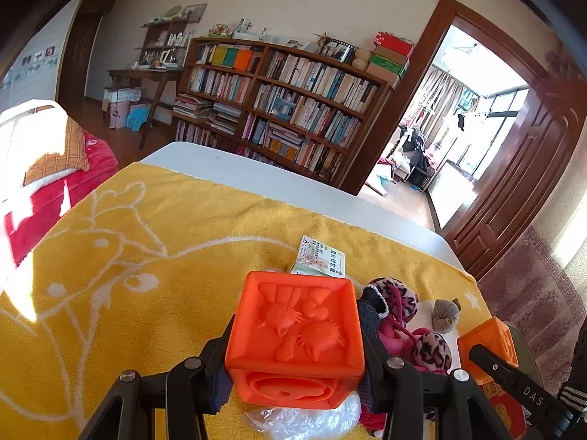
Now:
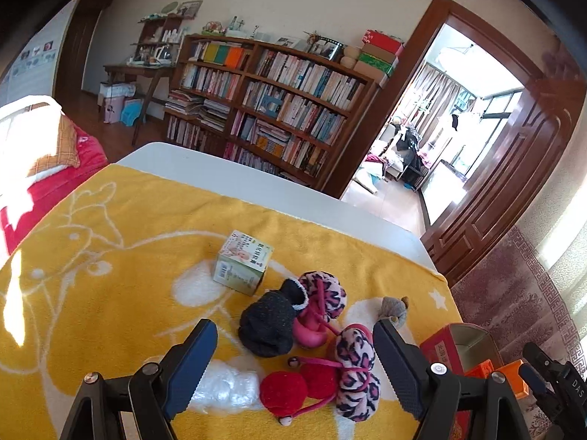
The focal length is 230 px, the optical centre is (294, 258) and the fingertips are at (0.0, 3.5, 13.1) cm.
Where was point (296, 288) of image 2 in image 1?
[375, 295]
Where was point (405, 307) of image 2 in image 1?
[458, 309]
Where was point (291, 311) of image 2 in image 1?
[378, 320]
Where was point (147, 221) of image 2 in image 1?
[191, 225]
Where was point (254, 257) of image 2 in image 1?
[331, 264]
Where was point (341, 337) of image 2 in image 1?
[422, 342]
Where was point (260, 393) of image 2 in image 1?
[361, 413]
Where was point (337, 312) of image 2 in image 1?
[410, 317]
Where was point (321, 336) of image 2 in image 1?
[401, 342]
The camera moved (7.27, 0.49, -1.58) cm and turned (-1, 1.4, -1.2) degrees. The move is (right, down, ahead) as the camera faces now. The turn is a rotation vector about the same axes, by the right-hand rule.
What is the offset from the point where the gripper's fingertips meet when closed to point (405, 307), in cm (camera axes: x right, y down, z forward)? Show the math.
Match in image 1: (458, 309)
Lens distortion: too large to triangulate
Depth ≈ 28.5 cm
Right of the camera ≈ 15.2 cm
Down from the camera ≈ 6.7 cm
From the fingertips = (right, down, depth) − fingertips = (15.2, 6.7, 28.5) − (0.0, 3.5, 13.1) = (15.2, 3.2, 15.4) cm
Would the fingertips close on that exact spot? no
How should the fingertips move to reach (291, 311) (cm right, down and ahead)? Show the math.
Match in image 1: (378, 320)
Lens distortion: too large to triangulate
Depth ≈ 21.0 cm
Right of the camera = (x − centre x) × depth ÷ focal length = (291 − 294) × 21.0 ÷ 230 = -0.3 cm
Down from the camera = (y − centre y) × depth ÷ focal length = (311 − 258) × 21.0 ÷ 230 = 4.8 cm
From the fingertips = (right, down, depth) − fingertips = (-0.3, 4.8, 21.0) − (0.0, 3.5, 13.1) = (-0.3, 1.3, 7.9) cm
Would the fingertips close on that exact spot? no
